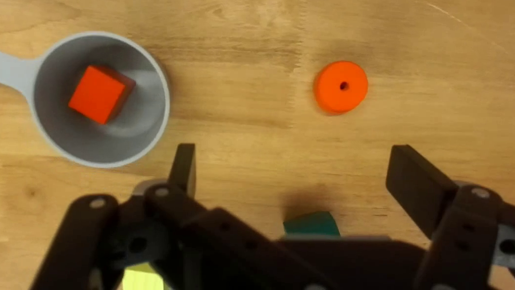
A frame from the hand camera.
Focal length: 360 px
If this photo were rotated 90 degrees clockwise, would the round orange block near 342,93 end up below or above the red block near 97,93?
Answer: Below.
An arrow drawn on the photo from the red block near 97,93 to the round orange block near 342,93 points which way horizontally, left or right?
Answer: Right.
